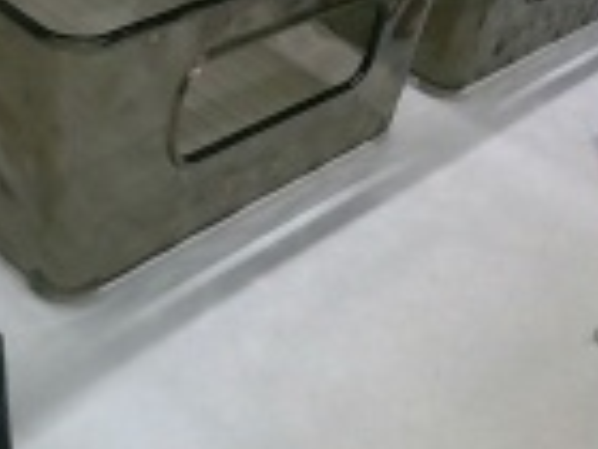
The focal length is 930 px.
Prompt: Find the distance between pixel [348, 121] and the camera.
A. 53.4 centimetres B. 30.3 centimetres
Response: B.

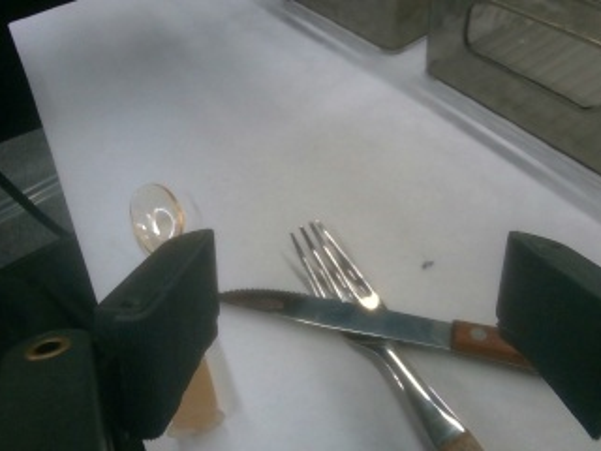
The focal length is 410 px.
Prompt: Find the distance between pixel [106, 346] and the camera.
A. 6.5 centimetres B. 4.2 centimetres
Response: A.

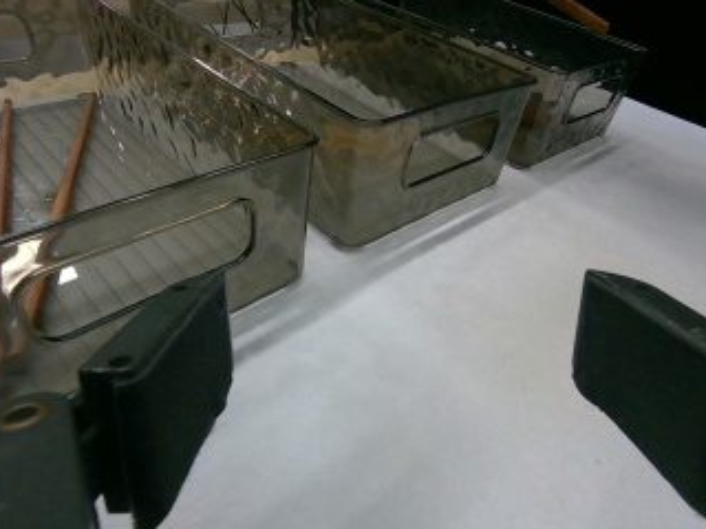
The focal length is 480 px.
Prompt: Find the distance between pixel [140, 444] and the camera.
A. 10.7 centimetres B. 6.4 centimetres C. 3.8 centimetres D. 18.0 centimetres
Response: B.

